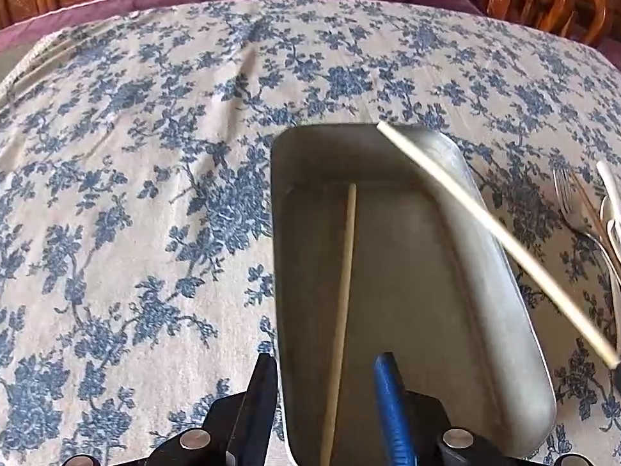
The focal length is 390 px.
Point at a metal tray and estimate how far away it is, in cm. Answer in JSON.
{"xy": [436, 297], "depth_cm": 24.0}
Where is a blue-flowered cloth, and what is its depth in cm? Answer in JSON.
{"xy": [80, 283], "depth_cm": 22.5}
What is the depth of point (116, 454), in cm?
17.2
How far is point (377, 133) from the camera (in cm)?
25.0
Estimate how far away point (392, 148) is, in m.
0.260
